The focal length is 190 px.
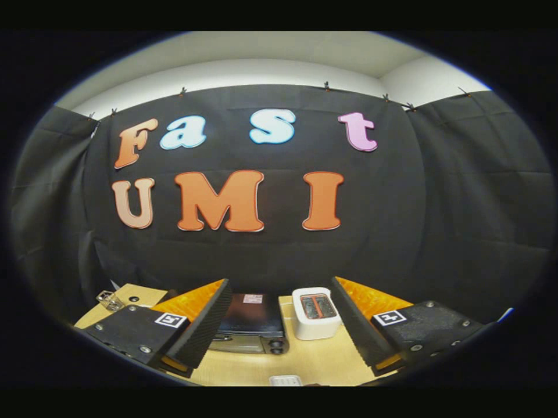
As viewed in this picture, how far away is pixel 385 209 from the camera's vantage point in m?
0.754

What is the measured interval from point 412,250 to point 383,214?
319mm

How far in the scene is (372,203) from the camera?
29.49 inches

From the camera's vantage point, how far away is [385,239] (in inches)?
29.98

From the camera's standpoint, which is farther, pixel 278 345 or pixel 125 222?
pixel 125 222

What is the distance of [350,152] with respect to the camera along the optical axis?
73.1 centimetres

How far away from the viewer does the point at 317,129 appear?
715 millimetres

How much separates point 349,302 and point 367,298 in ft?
0.043

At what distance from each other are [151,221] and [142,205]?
10.0 cm

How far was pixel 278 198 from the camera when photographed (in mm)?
720

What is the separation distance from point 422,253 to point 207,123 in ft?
4.235

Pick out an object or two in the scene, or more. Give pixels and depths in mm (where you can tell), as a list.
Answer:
- square black-and-white marker tag [171,320]: 65 mm
- white toaster [316,313]: 401 mm
- toaster oven [252,325]
- small pale label [253,298]
- counter [311,363]

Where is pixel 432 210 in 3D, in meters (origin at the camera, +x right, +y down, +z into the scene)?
(0.798, 0.003, 0.724)

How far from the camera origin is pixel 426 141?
0.704 metres

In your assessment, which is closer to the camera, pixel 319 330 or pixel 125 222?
pixel 319 330

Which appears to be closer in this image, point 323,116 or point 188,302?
point 188,302

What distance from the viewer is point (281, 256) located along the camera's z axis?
735 millimetres

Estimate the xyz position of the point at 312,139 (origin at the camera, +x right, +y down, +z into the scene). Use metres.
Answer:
(0.136, -0.329, 0.715)
